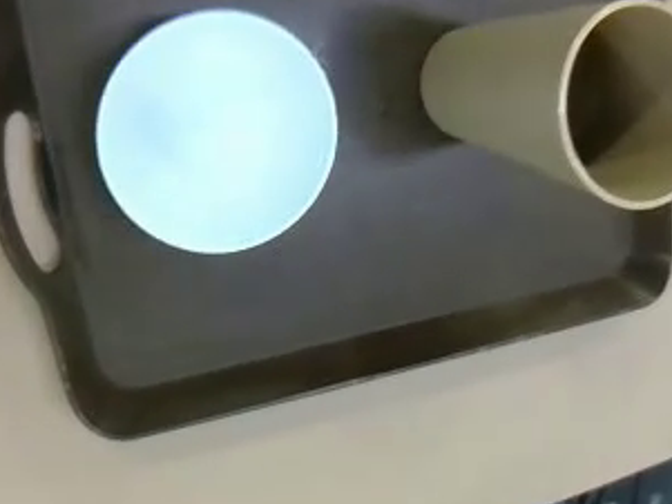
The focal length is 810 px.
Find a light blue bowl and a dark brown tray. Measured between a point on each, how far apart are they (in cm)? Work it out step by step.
Light blue bowl: pixel (217, 121), depth ≈ 37.3 cm
Dark brown tray: pixel (436, 250), depth ≈ 47.6 cm
Gap in the image plane ≈ 13.2 cm
Depth gap = 47.6 − 37.3 = 10.3 cm
Straight-line distance = √(gap in the image plane² + depth gap²) = √(13.2² + 10.3²) = 16.7 cm
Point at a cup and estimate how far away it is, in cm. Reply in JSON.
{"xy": [594, 94], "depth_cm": 38.0}
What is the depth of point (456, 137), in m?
0.430
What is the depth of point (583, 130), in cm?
38.9
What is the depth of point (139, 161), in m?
0.368
